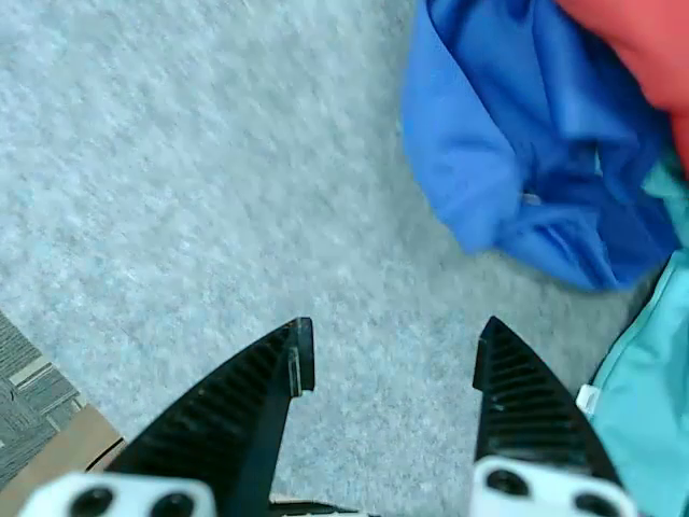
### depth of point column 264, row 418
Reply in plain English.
Point column 264, row 418 lies at roughly 9.7 cm from the camera.

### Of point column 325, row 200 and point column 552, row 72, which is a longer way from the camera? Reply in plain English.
Comparing point column 325, row 200 with point column 552, row 72, the object at greater depth is point column 325, row 200.

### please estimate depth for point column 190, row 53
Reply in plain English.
Point column 190, row 53 is at a depth of 22.2 cm.

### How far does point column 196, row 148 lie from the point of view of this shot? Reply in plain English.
The distance from the camera to point column 196, row 148 is 23.2 cm.

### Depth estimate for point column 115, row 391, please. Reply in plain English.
The z-distance from the camera to point column 115, row 391 is 26.3 cm.

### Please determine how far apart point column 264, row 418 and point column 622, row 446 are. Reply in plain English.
The segment joining point column 264, row 418 and point column 622, row 446 has a length of 24.9 cm.

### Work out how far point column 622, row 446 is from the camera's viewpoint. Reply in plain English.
The image puts point column 622, row 446 at a depth of 26.4 cm.

